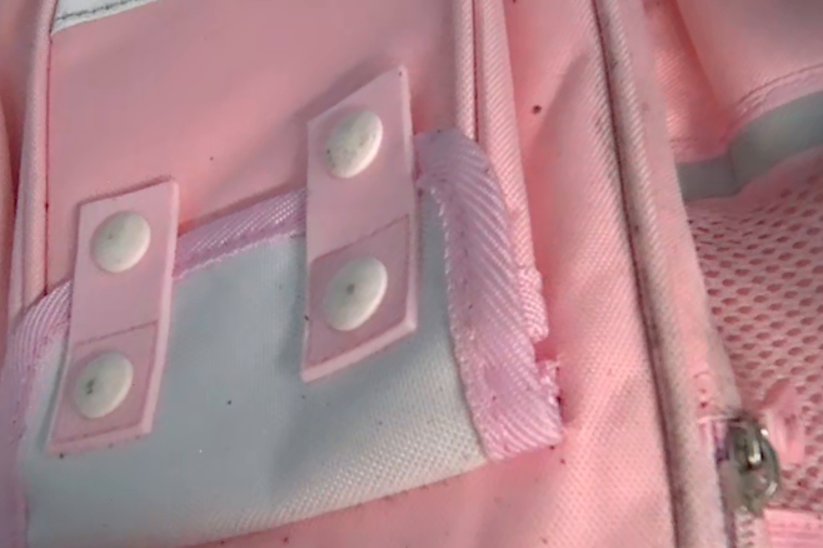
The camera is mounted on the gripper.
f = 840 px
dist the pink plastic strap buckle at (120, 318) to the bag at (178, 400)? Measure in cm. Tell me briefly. Estimated: 2.8 centimeters.
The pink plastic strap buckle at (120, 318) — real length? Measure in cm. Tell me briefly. Roughly 5.9 centimeters.
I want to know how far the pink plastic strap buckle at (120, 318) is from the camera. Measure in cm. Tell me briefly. Maybe 18.2 centimeters.
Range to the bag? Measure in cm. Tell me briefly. Its depth is about 16.6 centimeters.
